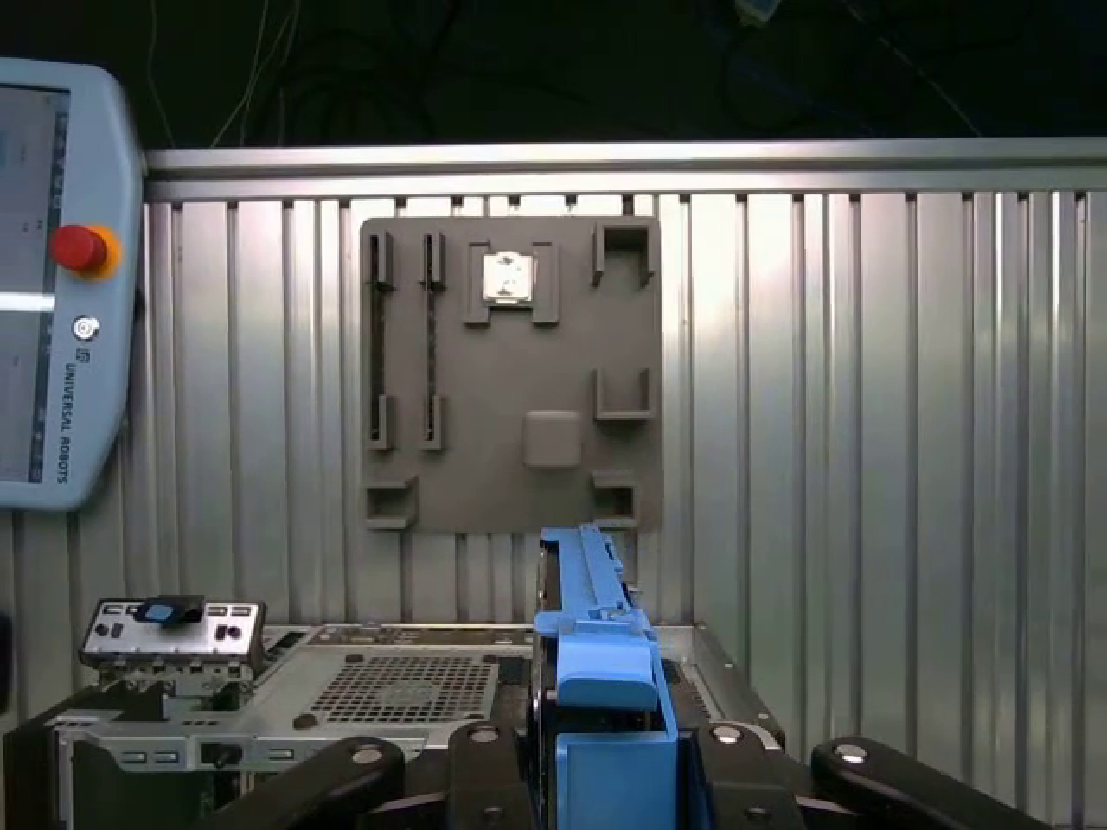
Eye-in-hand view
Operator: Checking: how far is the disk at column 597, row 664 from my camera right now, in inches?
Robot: 4.8 in
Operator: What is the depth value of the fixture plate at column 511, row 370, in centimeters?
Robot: 47.2 cm
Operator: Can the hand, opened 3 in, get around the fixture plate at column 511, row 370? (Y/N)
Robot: N
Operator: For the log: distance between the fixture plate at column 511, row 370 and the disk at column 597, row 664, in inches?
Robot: 14.2 in
